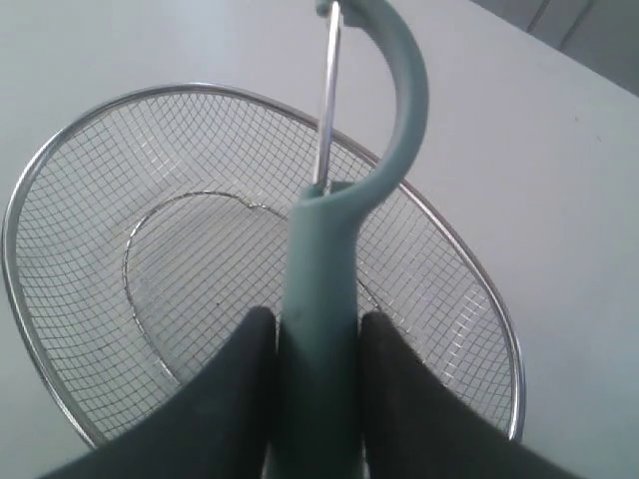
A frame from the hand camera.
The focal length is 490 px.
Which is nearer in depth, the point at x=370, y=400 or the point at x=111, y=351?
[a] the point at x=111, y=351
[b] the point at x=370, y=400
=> [b] the point at x=370, y=400
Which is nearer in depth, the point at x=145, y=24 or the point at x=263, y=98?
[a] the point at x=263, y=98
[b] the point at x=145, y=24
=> [a] the point at x=263, y=98
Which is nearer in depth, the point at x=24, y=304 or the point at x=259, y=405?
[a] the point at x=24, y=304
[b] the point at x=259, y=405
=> [b] the point at x=259, y=405
